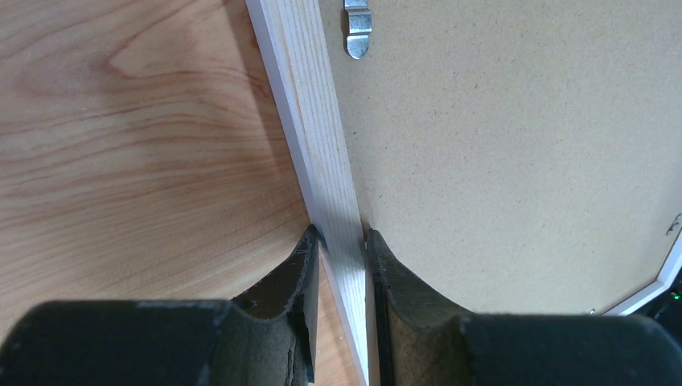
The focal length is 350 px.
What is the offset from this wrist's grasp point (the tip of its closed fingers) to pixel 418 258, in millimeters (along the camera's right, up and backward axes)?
(39, -15, -33)

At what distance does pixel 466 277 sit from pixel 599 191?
4.20 inches

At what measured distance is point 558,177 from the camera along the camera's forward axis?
7.73 inches

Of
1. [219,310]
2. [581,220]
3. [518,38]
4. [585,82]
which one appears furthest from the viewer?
[581,220]

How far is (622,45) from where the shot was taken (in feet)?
0.546

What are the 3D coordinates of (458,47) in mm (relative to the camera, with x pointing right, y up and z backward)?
(42, 56, -131)

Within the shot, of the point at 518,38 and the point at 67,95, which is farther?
the point at 518,38

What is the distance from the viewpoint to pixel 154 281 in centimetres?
13.2

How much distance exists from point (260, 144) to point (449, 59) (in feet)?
0.257

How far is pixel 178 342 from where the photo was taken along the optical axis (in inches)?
1.24

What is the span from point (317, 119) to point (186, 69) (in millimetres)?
42

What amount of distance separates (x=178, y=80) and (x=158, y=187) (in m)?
0.036

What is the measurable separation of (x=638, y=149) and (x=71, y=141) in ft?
0.955

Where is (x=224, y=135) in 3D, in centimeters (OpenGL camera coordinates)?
(-4.1, 2.1, -11.7)

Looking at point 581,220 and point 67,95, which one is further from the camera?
point 581,220

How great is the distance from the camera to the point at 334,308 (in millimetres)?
183

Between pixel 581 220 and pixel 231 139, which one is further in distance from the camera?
pixel 581 220

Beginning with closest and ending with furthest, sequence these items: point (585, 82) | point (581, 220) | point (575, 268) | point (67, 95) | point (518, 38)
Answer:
point (67, 95), point (518, 38), point (585, 82), point (581, 220), point (575, 268)

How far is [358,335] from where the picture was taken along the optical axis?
0.176m

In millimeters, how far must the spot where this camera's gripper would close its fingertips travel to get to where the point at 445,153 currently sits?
58

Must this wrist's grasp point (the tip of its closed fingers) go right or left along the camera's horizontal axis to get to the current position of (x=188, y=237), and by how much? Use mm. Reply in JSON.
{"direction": "left", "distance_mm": 58}

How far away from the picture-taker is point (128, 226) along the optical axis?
11.8 centimetres

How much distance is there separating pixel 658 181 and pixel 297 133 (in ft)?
0.917

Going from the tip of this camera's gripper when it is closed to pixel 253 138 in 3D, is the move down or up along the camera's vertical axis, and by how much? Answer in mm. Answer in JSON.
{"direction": "up", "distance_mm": 38}

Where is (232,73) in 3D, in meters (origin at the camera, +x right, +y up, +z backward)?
(-0.036, 0.039, -0.109)

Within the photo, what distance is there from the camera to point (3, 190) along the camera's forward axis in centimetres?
9.8

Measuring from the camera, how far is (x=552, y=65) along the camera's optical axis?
0.154m
